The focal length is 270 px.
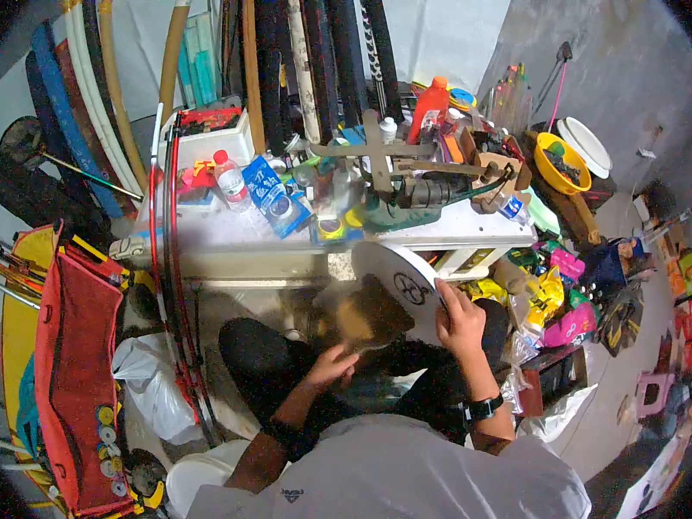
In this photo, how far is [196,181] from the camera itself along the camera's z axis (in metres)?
0.659

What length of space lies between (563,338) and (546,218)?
1.828 feet

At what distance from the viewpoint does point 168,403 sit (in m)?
0.600

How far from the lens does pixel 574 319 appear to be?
0.833m

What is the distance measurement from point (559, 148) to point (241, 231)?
1.254m

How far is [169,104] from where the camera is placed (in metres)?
0.686

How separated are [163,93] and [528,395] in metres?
1.789

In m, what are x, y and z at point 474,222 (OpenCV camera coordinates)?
(0.368, -0.103, 0.690)

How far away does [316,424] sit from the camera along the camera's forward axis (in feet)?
1.323

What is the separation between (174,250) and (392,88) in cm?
79.6

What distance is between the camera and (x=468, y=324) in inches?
14.08

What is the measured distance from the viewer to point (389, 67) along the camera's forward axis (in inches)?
25.24

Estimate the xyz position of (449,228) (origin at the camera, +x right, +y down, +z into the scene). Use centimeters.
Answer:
(28.2, -8.3, 68.0)

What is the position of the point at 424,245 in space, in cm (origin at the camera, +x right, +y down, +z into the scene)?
(20.8, -3.8, 68.4)

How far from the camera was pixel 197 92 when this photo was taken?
0.732 m

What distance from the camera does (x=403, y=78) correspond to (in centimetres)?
84.5
